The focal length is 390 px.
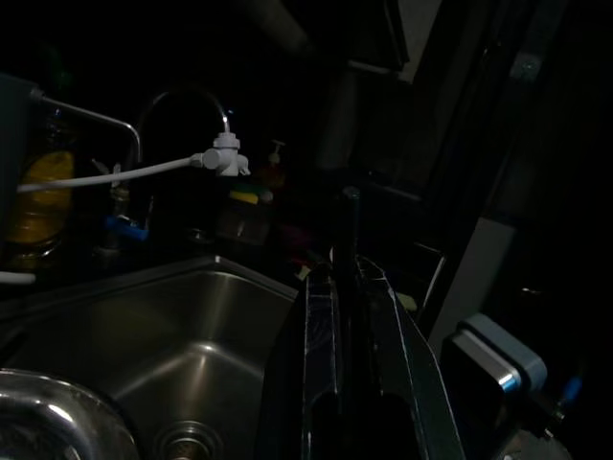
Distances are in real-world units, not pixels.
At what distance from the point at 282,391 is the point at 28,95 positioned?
44.5 centimetres

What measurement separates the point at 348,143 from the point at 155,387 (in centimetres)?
73.1

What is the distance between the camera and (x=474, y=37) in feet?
3.12

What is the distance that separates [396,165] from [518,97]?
0.32 m

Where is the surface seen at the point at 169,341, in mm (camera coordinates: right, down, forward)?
(-258, 210, 710)

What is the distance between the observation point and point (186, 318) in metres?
0.73

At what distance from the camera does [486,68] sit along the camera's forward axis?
3.087 feet

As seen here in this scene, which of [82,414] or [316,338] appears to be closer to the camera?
[316,338]

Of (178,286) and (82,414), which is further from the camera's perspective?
(178,286)

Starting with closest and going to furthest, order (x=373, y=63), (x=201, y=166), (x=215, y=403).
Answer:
(x=201, y=166) → (x=215, y=403) → (x=373, y=63)

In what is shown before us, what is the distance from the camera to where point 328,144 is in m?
1.06

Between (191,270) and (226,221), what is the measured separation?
0.21 meters

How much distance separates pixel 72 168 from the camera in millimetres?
527

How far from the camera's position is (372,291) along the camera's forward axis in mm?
82

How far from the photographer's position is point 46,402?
0.23 metres

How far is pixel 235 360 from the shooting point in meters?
0.77

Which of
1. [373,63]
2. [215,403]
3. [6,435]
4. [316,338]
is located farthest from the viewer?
[373,63]

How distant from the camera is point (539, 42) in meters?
0.90

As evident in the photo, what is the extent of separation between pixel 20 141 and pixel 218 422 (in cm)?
51.0

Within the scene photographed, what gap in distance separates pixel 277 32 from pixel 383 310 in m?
0.95

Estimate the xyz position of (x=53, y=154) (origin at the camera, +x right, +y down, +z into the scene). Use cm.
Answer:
(-33.1, -9.3, 49.9)

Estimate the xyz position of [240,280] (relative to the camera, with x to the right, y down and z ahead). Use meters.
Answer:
(-0.134, 0.104, 0.763)

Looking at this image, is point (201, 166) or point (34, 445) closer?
point (34, 445)
